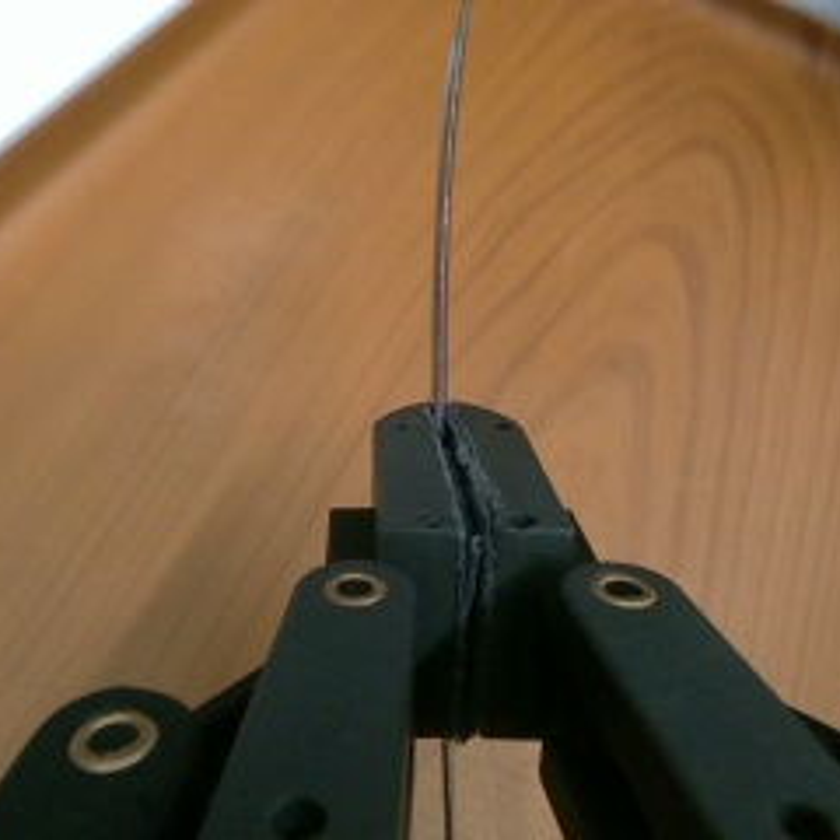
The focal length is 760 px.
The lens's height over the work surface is six inches.
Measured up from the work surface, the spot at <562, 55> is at zero inches.
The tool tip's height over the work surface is two inches.
